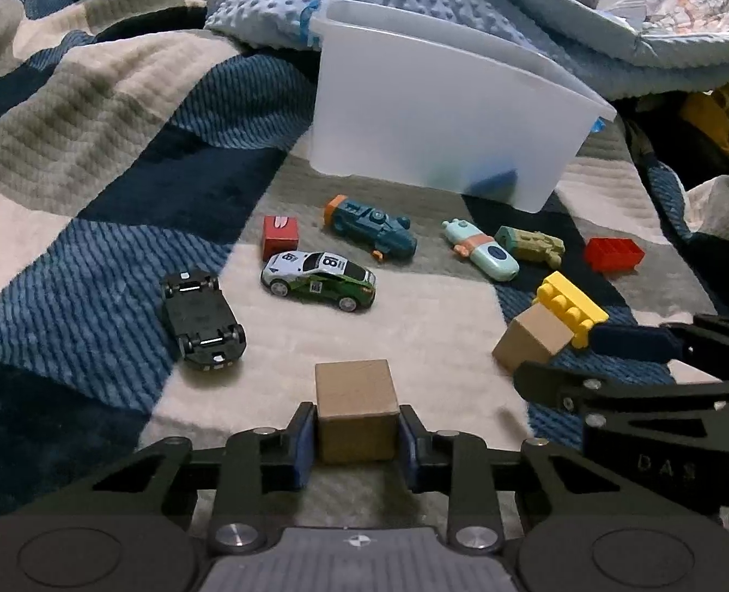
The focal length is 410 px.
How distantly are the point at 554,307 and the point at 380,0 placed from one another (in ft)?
1.272

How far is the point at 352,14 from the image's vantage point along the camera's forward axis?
14.47 inches

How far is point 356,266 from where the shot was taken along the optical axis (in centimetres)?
23.0

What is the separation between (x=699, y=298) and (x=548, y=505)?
0.430 metres

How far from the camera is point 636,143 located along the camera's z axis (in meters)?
0.489

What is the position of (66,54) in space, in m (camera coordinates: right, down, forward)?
(-0.306, -0.261, 0.281)

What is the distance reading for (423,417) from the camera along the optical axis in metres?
0.179

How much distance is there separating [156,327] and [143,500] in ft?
0.456

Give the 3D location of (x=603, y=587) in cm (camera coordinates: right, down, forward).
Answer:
(3.5, 4.1, 4.0)

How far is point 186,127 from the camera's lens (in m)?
0.342

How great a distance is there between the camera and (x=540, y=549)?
5.1 centimetres

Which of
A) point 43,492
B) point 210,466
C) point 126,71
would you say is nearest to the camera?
point 210,466

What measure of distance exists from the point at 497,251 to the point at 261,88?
29.1 cm

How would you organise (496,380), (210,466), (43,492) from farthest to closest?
(496,380)
(43,492)
(210,466)

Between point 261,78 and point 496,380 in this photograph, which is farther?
point 261,78

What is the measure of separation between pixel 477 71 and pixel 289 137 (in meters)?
0.204

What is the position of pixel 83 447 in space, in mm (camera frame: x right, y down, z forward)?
(-112, 59, 125)

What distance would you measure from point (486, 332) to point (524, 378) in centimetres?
5.7

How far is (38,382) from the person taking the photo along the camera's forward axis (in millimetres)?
139

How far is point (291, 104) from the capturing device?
40.7 centimetres

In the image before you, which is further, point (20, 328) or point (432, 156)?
point (432, 156)

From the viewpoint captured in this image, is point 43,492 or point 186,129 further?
point 186,129

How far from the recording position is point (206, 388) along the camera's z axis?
16.5 cm
